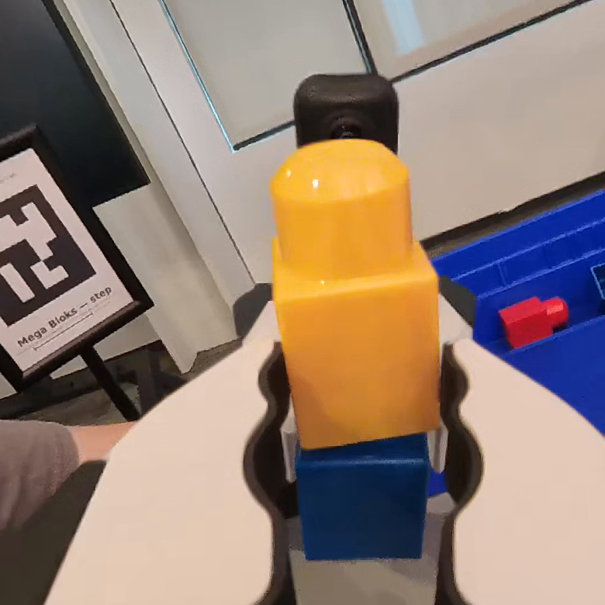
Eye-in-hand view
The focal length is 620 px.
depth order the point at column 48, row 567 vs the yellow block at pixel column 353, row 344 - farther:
the yellow block at pixel column 353, row 344
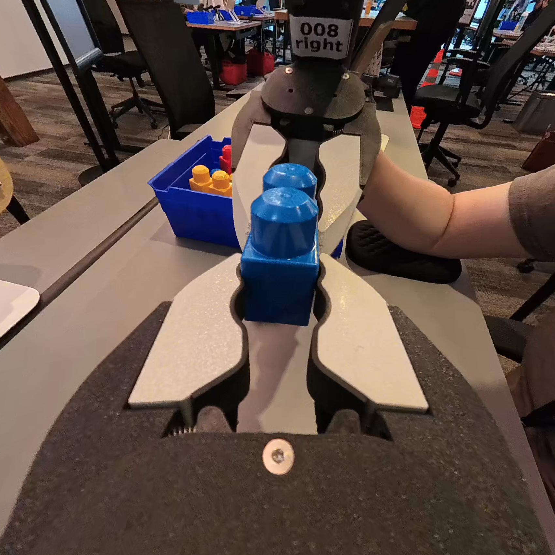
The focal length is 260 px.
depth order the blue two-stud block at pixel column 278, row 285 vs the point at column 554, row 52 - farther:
the point at column 554, row 52
